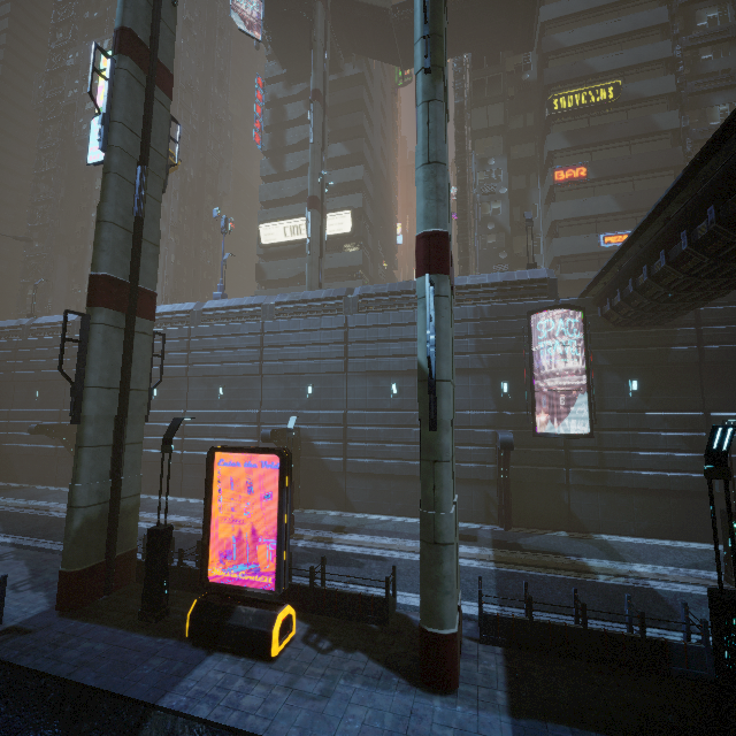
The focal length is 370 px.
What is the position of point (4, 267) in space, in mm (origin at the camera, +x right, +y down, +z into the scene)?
(-60642, -16765, 61312)

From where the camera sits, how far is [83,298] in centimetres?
5006

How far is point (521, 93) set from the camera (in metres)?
34.4

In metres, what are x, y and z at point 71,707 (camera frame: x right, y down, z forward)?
(-6.24, 7.16, 7.76)

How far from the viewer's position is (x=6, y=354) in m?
31.8

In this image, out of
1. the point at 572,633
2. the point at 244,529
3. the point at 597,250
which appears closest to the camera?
the point at 572,633

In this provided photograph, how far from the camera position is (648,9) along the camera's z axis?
2953 centimetres

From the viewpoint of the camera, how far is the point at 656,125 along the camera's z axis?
92.0 ft

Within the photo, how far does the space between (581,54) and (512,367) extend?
97.9 ft

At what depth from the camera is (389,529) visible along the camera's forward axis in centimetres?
1856

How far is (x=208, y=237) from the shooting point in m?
54.9

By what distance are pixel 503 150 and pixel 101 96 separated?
3040 cm

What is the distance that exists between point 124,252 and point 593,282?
1975 cm

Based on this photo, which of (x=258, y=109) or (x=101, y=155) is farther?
(x=258, y=109)

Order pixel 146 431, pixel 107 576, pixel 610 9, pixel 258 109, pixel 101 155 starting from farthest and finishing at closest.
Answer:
pixel 258 109 → pixel 610 9 → pixel 146 431 → pixel 101 155 → pixel 107 576

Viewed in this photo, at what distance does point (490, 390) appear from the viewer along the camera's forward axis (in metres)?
20.3

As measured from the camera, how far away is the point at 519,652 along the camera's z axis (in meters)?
9.07

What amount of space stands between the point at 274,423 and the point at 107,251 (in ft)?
46.2

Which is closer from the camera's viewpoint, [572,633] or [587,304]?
[572,633]

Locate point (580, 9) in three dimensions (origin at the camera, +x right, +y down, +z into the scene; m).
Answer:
(17.72, -29.92, 30.73)

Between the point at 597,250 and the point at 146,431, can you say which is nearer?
the point at 146,431

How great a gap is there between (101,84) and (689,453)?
29425mm

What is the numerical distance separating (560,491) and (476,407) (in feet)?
19.1
